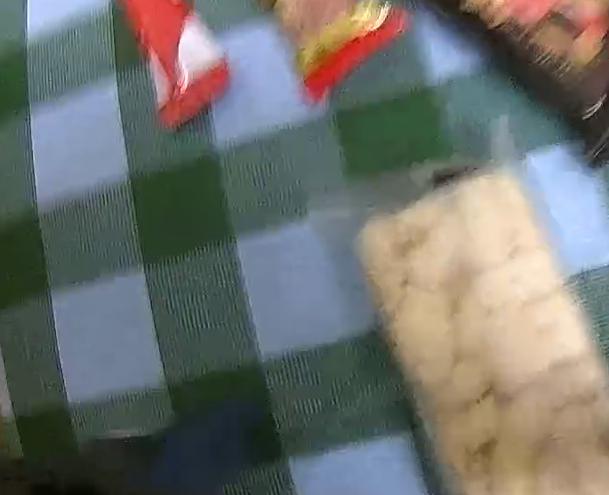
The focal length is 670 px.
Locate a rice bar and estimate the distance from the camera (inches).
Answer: (510, 366), 5.0 inches
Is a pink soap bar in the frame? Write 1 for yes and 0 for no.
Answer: 0
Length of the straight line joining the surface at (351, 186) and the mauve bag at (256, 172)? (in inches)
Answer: I can't tell, because I don't see any mauve bag.
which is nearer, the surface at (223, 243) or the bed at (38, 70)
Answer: I can't see the bed here.
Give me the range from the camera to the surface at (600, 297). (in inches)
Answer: 5.8 inches, roughly.
